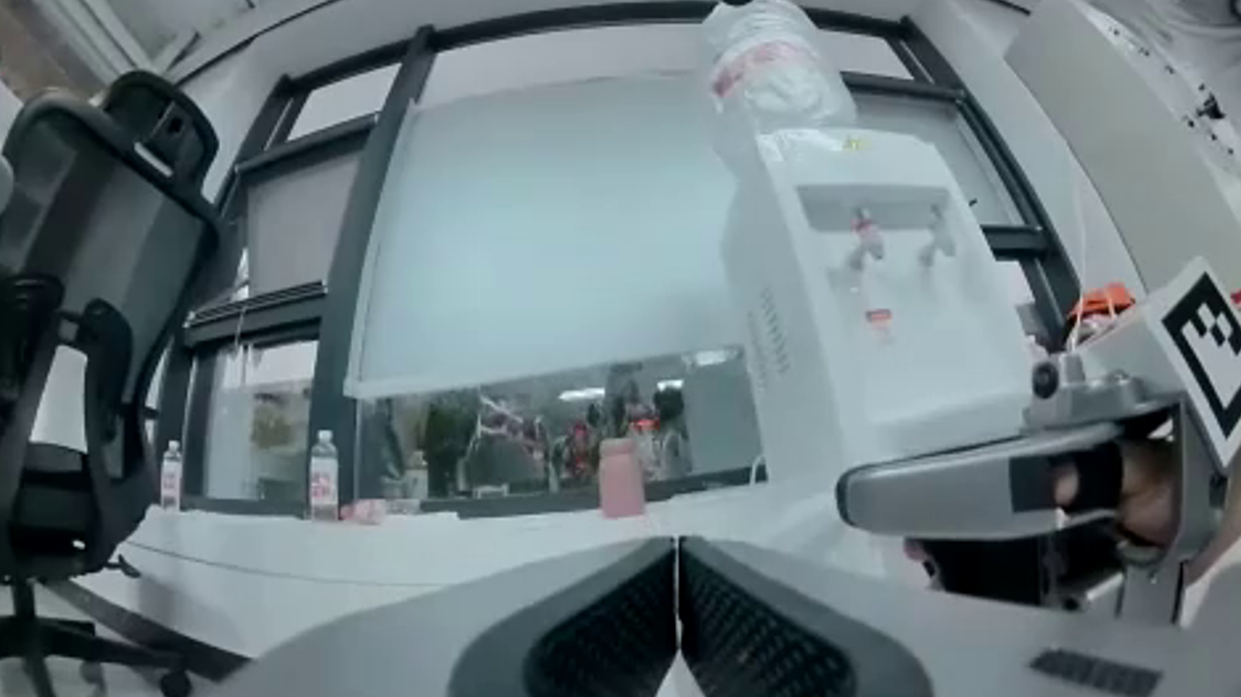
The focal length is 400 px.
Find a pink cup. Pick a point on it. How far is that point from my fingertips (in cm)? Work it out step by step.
Where the fingertips would meet: at (693, 526), depth ≈ 11.0 cm
Pink cup: at (624, 479), depth ≈ 66.7 cm
Forward = object depth - fingertip depth = 66.7 - 11.0 = 55.7 cm
Right of the fingertips ≈ -8.0 cm
Down from the fingertips ≈ 18.2 cm
Straight-line distance = √(forward² + right² + down²) = √(55.7² + (-8.0)² + 18.2²) = 59.1 cm
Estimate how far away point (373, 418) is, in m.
1.025
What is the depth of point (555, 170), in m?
1.309
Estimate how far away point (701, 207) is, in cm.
127.4
